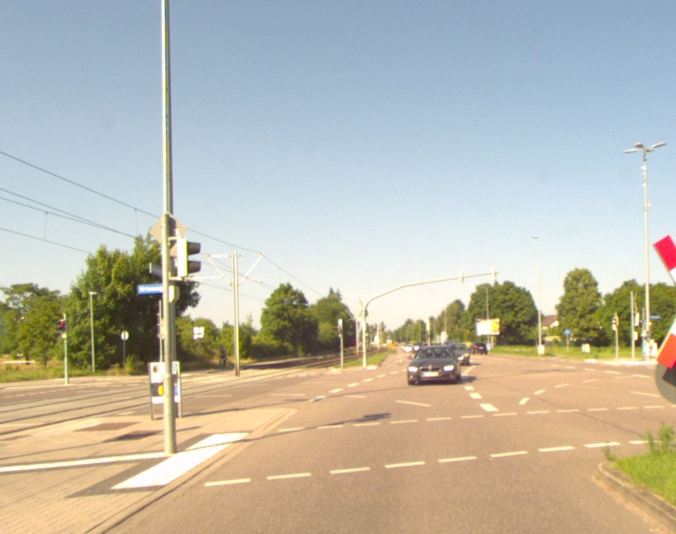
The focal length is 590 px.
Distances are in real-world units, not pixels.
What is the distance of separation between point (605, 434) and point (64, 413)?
48.7ft

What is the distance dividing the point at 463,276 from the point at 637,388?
23.6 metres

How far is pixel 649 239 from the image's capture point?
37845mm

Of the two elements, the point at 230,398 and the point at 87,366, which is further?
the point at 87,366

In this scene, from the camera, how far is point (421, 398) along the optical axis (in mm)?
16394

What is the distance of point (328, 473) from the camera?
7.24 m

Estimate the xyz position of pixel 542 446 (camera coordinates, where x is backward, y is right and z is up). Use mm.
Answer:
(-8245, 3065, -2667)

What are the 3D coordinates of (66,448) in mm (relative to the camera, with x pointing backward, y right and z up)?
(-10425, -4738, -3228)

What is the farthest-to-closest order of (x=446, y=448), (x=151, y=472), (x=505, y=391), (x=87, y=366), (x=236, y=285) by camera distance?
(x=87, y=366) > (x=236, y=285) > (x=505, y=391) > (x=446, y=448) > (x=151, y=472)

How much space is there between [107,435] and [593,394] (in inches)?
506

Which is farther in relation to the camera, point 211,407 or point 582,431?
point 211,407

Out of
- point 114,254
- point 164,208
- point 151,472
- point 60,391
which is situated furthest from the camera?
point 114,254

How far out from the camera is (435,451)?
27.4 feet

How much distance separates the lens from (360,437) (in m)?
9.92

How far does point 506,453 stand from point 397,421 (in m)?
4.11

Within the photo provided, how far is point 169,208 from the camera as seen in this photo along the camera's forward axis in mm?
13679

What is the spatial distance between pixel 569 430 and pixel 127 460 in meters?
7.23

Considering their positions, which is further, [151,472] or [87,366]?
[87,366]

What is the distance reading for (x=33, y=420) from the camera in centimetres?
1577

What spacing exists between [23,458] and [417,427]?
6696mm

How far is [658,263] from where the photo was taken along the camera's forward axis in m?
5.24

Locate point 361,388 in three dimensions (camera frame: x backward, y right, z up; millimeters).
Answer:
(-20908, 924, -4450)

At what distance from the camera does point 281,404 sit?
16.3 metres
